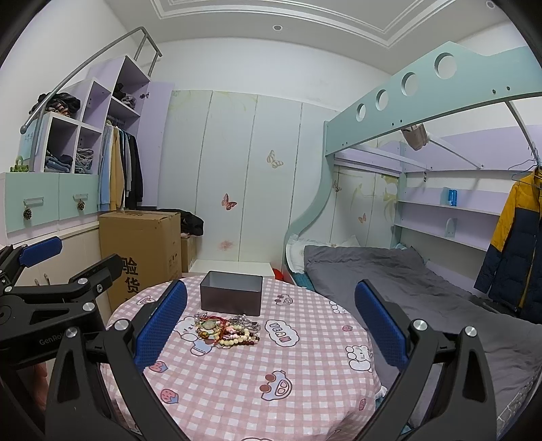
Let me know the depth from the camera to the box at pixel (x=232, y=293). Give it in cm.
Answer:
44.0cm
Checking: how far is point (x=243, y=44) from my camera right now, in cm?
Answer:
148.1cm
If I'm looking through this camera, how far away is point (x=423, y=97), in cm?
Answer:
55.2cm
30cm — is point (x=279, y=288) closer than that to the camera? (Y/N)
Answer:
N
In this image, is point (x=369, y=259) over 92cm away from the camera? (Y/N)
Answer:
Y
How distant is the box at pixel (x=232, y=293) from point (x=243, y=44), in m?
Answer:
2.143m
